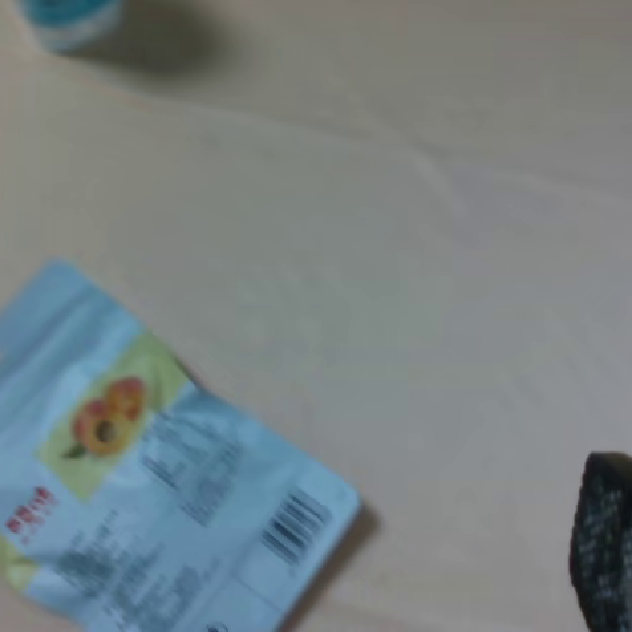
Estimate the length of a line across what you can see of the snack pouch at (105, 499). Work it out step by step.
Physical size ≈ 12.5 cm
Endpoints: (29, 596), (196, 385)
Size in pixels = √((196 − 29)² + (596 − 385)²) = 269 px
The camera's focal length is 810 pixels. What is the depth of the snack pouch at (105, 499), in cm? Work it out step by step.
Depth = focal length × physical size ÷ size in pixels = 810 × 12.5 ÷ 269 = 37.6 cm
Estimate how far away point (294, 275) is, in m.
0.449
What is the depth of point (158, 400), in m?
0.396
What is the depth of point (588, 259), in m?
0.463
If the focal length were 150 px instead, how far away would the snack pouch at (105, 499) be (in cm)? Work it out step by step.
Depth = focal length × physical size ÷ size in pixels = 150 × 12.5 ÷ 269 = 7.0 cm
